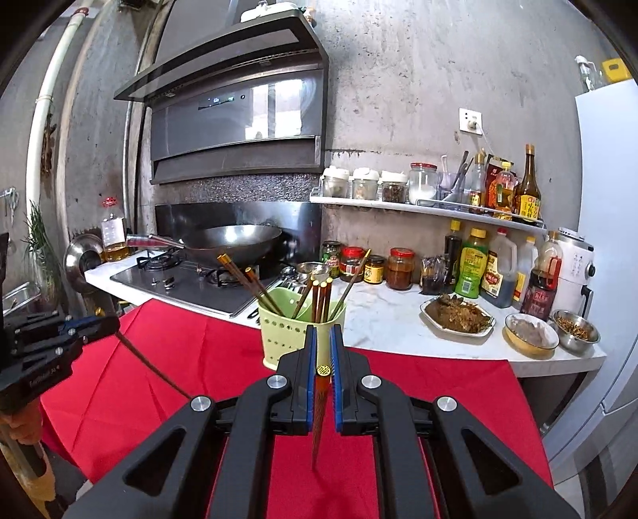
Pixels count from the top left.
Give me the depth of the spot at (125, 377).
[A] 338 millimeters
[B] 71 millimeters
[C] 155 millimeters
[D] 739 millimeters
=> A
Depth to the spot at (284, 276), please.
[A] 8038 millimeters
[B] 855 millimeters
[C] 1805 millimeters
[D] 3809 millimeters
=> B
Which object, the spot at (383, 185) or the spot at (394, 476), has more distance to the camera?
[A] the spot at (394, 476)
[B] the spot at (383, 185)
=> B
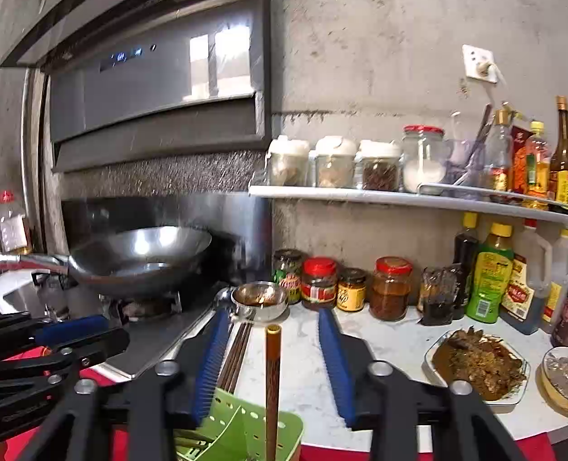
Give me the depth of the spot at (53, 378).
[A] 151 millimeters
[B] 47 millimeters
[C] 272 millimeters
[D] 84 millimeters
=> D
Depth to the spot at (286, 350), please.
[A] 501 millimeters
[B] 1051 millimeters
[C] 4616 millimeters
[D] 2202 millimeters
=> A
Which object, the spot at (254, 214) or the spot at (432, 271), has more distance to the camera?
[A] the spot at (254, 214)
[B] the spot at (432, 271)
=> A
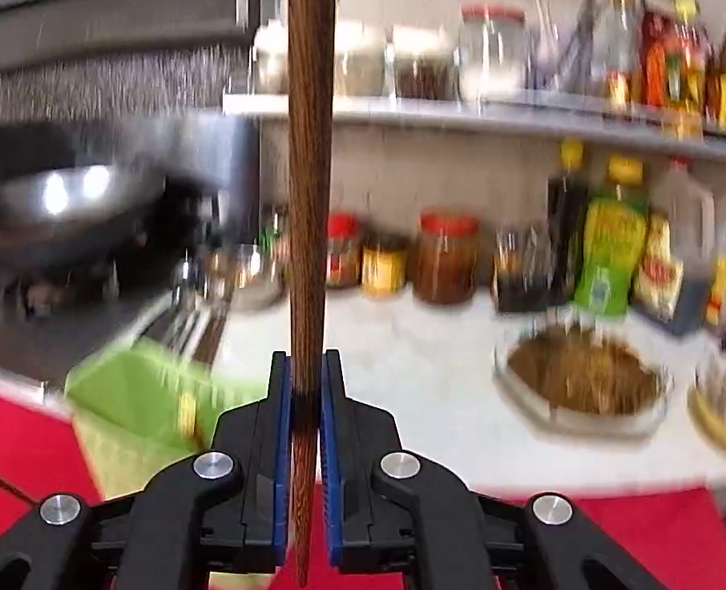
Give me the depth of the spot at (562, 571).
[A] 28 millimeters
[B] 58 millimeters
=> B
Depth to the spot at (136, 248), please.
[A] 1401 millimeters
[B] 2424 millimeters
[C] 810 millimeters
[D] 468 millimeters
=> C
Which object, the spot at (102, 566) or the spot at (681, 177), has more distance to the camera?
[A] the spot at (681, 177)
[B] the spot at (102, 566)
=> A
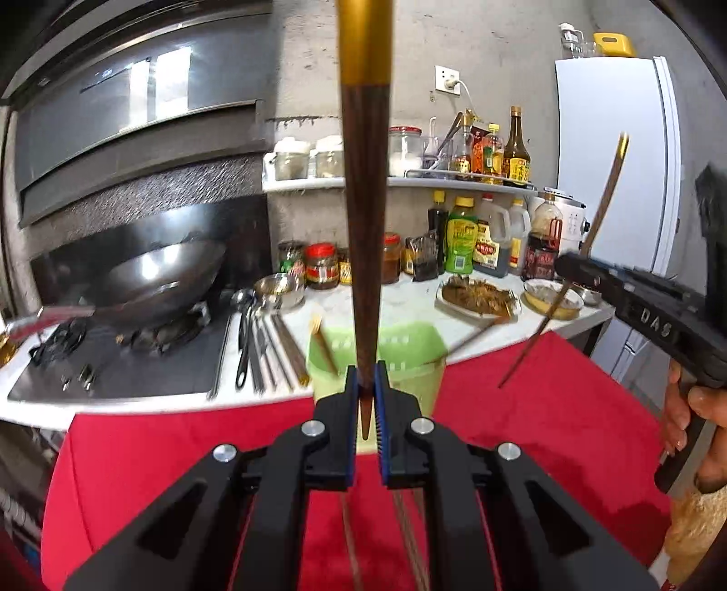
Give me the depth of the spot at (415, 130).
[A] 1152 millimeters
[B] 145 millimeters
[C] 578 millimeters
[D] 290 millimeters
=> C
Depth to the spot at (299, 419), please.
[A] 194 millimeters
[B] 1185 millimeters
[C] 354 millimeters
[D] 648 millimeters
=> C
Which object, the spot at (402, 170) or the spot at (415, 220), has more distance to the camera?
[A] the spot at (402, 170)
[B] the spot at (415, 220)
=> B
